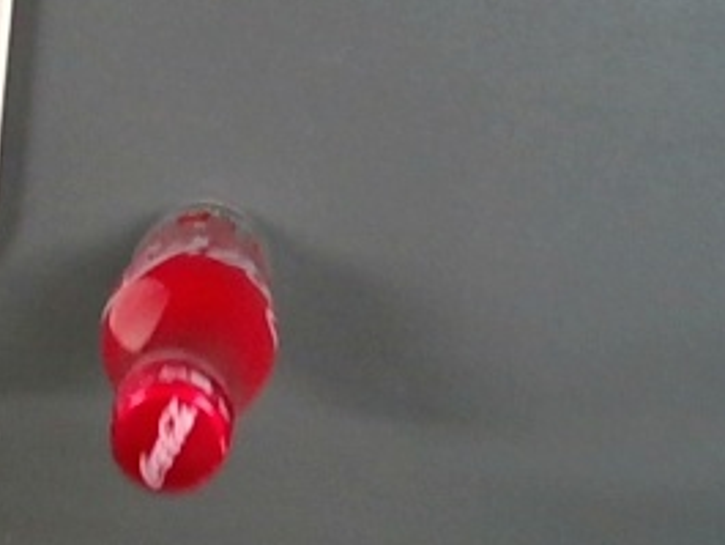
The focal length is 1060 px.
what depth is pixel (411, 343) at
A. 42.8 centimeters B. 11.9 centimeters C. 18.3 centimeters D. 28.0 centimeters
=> A. 42.8 centimeters
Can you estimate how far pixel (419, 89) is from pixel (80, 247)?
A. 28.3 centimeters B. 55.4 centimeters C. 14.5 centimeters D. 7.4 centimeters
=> C. 14.5 centimeters
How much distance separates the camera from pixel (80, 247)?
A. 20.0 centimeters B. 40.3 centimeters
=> B. 40.3 centimeters
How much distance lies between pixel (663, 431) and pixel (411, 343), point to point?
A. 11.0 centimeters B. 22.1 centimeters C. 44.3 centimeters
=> A. 11.0 centimeters
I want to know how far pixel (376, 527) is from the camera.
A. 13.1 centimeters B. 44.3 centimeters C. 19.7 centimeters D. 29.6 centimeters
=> B. 44.3 centimeters
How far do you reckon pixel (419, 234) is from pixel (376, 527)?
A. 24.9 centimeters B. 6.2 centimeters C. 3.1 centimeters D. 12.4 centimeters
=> D. 12.4 centimeters
